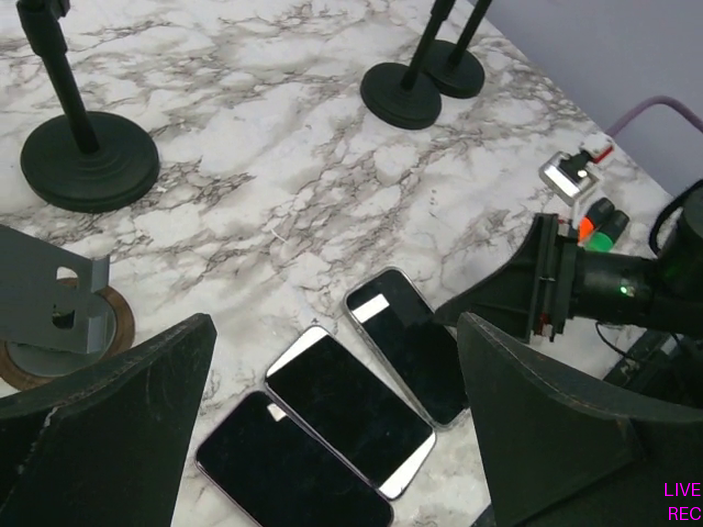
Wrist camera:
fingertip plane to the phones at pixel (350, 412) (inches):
2
